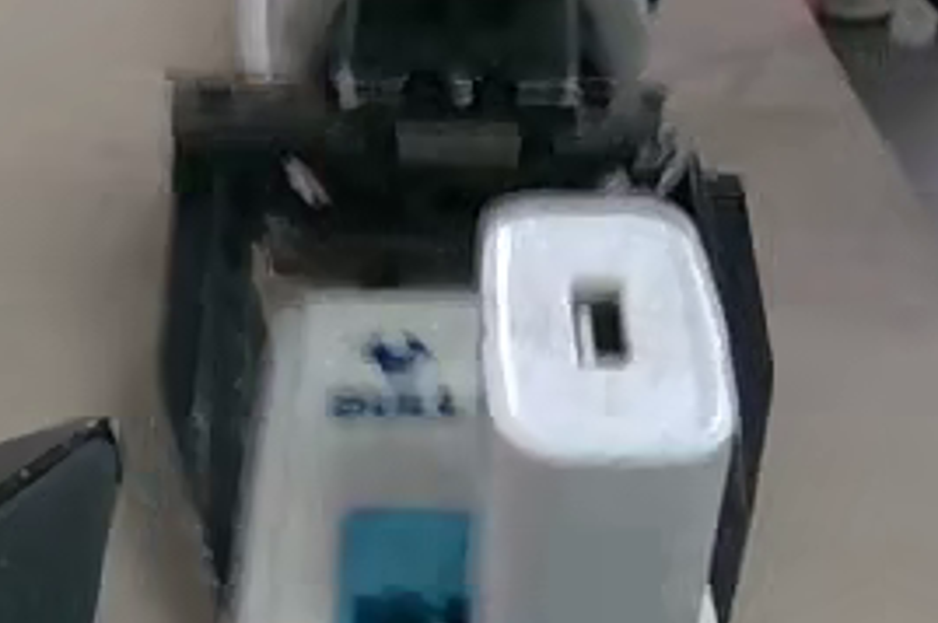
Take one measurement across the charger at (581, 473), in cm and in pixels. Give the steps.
True span ≈ 2.2 cm
Opposite edges: (482, 472), (727, 475)
Span in the image = √((727 − 482)² + (475 − 472)²) = 245 px
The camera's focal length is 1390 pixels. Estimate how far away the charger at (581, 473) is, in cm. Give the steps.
Depth = focal length × true span ÷ span in the image = 1390 × 2.2 ÷ 245 = 12.5 cm
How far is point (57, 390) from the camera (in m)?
0.258
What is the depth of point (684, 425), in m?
0.124
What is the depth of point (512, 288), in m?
0.137
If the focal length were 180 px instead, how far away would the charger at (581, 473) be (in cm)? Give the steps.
Depth = focal length × true span ÷ span in the image = 180 × 2.2 ÷ 245 = 1.6 cm
